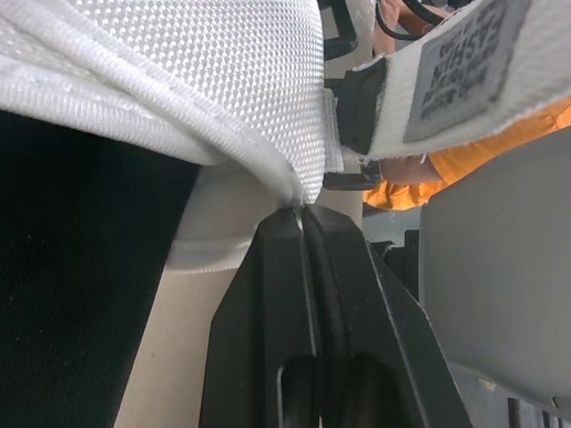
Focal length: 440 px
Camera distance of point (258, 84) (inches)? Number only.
3.5

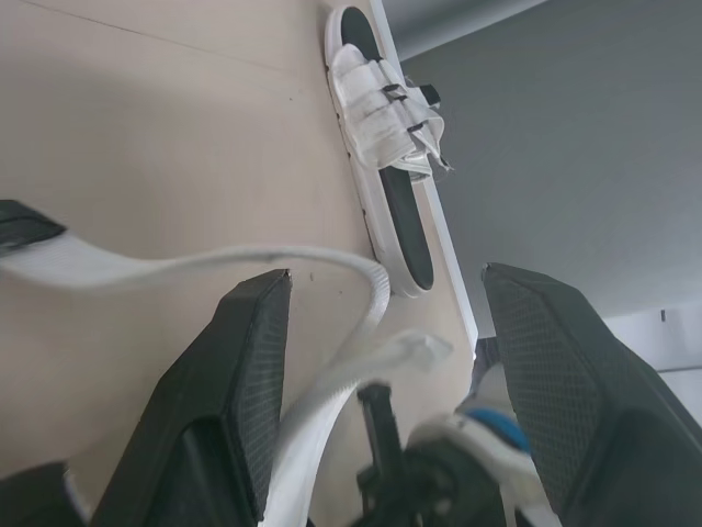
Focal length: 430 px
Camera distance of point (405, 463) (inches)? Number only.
7.5

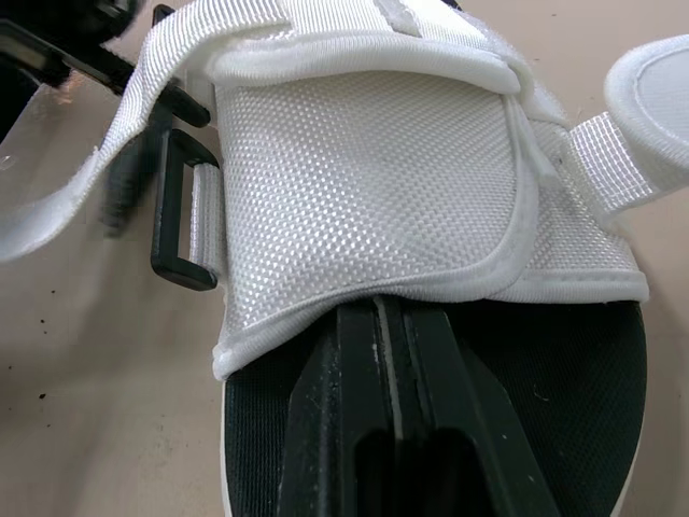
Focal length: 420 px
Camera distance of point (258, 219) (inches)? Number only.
3.5

